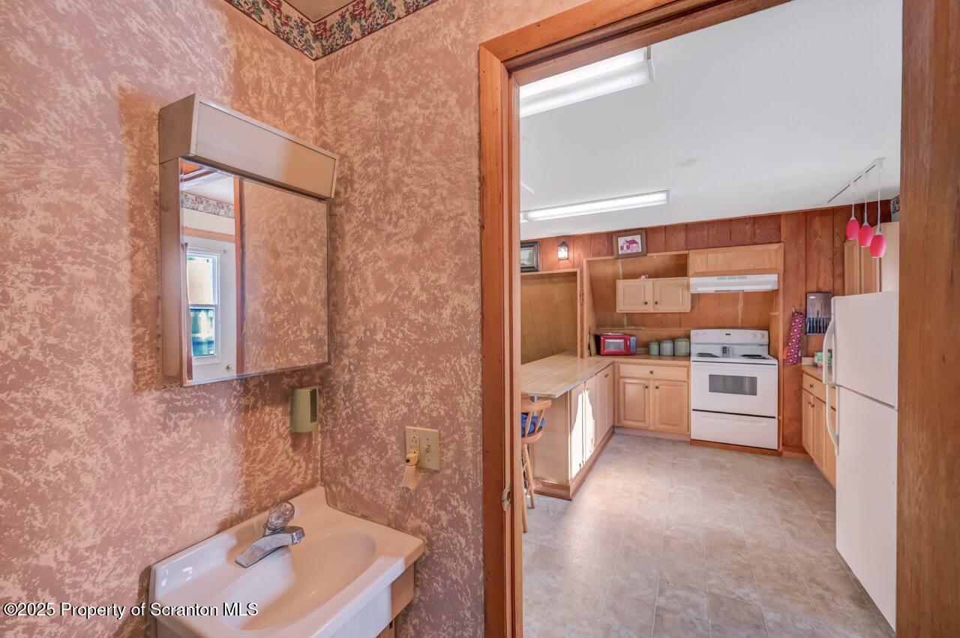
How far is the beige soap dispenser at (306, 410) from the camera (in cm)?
128.3
